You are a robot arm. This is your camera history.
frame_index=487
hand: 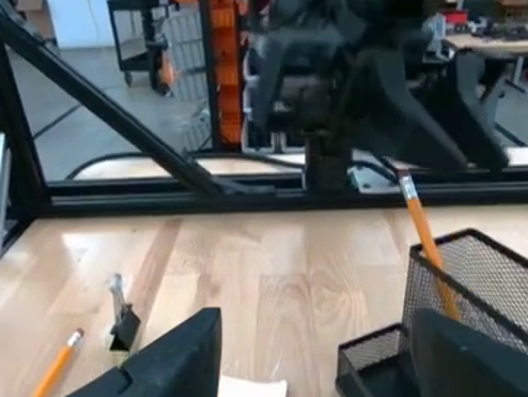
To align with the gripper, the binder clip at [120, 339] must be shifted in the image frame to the right.
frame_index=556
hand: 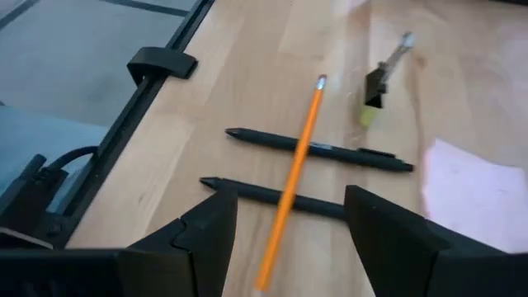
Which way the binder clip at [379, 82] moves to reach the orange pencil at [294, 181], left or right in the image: left.
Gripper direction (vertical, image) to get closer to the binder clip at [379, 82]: up.
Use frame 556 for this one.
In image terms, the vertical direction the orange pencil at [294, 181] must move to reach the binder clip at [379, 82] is up.
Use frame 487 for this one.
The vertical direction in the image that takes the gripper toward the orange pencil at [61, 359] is down.
